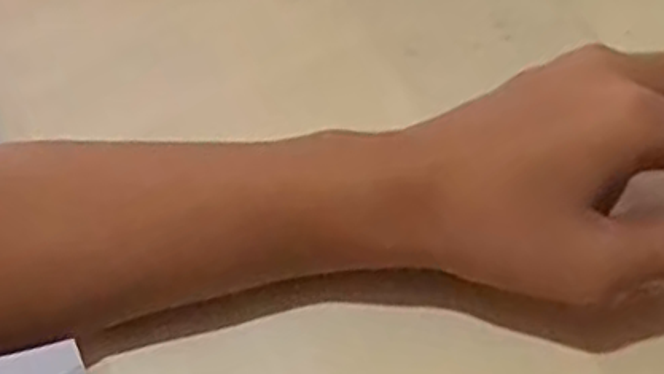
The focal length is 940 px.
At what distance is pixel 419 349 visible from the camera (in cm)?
32.2

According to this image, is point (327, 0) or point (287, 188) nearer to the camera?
point (287, 188)

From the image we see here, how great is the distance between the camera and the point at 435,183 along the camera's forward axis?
1.001 feet

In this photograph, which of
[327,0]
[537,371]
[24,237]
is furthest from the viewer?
[327,0]

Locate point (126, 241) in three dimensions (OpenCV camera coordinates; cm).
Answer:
(-6.6, 1.7, 29.8)

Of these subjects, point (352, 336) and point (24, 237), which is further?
point (352, 336)

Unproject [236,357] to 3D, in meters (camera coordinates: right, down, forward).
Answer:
(-0.033, 0.058, 0.318)

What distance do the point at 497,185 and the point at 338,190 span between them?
0.051m

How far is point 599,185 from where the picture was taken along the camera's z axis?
30.8cm

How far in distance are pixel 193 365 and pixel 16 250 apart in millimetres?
71

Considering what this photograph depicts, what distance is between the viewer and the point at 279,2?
0.419 meters

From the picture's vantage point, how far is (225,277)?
0.311 metres

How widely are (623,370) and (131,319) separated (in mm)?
167

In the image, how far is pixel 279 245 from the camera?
0.308 m

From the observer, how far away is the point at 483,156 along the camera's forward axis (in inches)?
12.02

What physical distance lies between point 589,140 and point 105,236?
15.7 cm

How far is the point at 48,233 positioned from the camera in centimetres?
29.2

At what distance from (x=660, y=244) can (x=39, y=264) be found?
200 millimetres

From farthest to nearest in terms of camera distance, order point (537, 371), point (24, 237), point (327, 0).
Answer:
point (327, 0), point (537, 371), point (24, 237)

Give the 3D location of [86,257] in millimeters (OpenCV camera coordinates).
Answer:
(-79, 22, 295)

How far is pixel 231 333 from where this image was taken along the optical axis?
324 millimetres

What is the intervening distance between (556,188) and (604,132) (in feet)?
0.074

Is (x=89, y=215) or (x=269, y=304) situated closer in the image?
(x=89, y=215)
